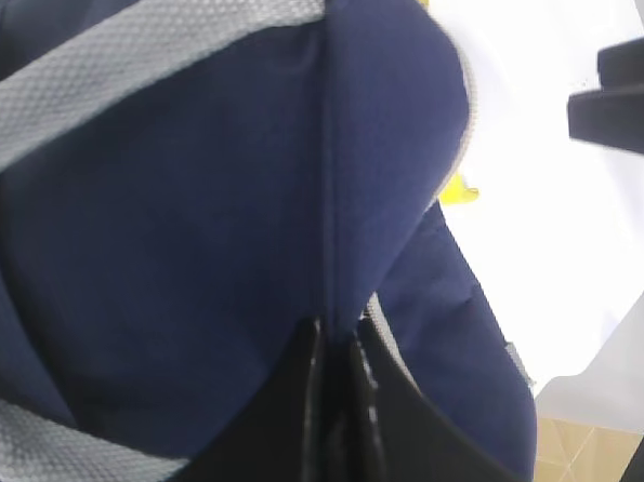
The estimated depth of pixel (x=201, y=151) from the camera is 12.7 cm.
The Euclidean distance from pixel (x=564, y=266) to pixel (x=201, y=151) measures 46.2 cm.
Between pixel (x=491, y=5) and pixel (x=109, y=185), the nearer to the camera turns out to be pixel (x=109, y=185).
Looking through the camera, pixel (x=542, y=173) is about 50.4 cm away.
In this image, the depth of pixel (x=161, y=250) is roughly 12.9 cm.
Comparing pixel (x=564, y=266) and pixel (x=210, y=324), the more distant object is pixel (x=564, y=266).
